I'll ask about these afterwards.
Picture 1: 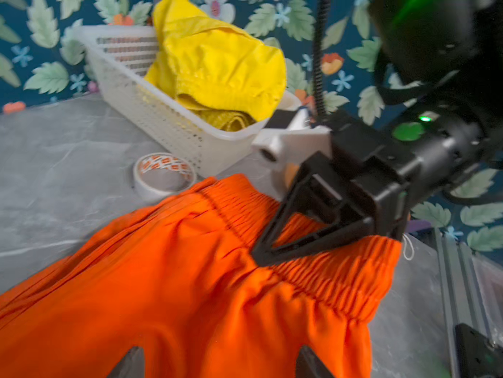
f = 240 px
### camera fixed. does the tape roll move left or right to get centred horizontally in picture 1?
right

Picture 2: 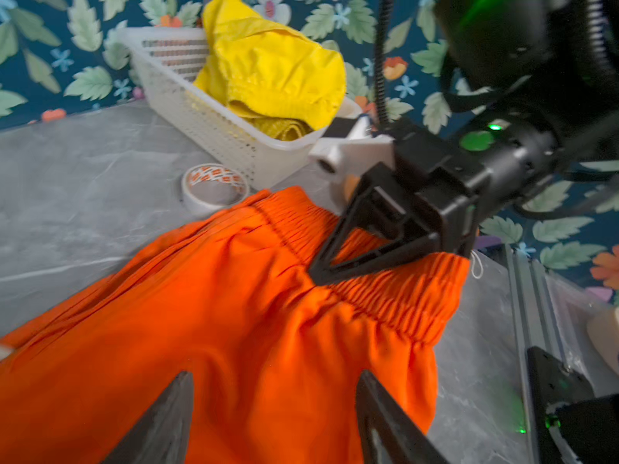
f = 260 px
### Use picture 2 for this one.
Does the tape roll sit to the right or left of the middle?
left

